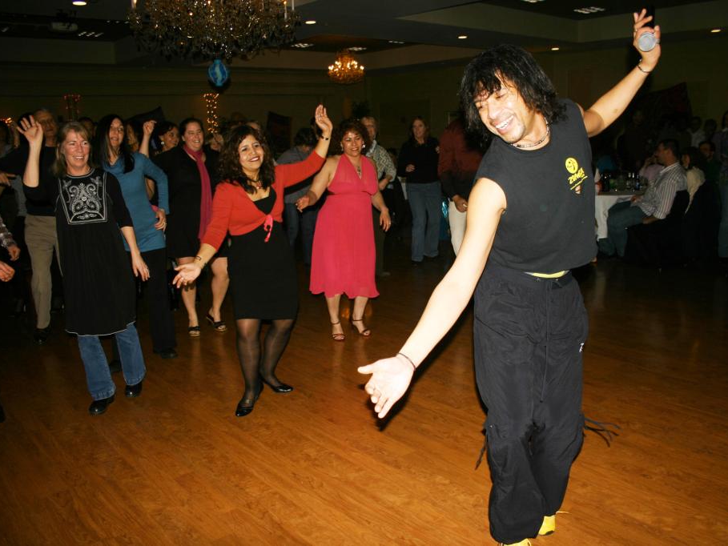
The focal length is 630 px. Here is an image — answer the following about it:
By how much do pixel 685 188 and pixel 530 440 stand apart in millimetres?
5201

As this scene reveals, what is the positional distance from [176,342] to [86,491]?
78.8 inches

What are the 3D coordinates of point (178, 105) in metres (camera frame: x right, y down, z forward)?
(-4.33, -3.93, 14.86)

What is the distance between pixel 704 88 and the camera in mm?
11479

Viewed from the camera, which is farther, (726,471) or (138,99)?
(138,99)

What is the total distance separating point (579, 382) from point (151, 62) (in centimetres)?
1218

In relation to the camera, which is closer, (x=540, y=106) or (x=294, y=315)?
(x=540, y=106)

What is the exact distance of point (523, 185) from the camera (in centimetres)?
179

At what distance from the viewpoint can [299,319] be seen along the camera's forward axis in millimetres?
5371

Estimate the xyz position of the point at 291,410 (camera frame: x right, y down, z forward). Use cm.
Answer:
(-41, 77, 356)

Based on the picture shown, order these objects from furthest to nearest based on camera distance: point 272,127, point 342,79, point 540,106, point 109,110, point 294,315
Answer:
1. point 272,127
2. point 109,110
3. point 342,79
4. point 294,315
5. point 540,106

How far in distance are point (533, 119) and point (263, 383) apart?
102 inches

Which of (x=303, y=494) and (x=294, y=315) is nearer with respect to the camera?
(x=303, y=494)

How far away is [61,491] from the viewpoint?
2790 millimetres

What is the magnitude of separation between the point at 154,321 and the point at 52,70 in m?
10.6

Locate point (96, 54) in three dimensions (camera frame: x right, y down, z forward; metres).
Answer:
(-5.05, -4.14, 12.01)

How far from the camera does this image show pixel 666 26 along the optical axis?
33.2ft

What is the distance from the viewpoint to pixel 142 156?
14.0 ft

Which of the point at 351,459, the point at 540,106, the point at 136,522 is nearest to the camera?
the point at 540,106

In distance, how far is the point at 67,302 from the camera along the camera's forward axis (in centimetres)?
344

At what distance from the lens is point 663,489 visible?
8.49ft

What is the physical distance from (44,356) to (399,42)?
1097 cm

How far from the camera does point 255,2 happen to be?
571 cm
